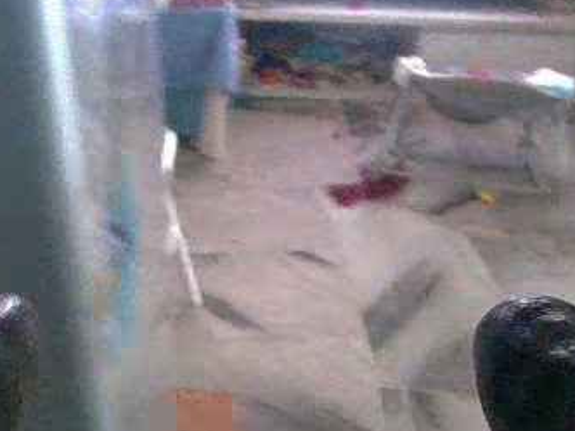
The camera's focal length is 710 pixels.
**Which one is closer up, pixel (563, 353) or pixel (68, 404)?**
pixel (563, 353)

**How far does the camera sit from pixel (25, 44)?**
16.5 centimeters

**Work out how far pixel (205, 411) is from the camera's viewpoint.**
89.1 centimeters

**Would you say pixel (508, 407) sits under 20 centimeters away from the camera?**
yes

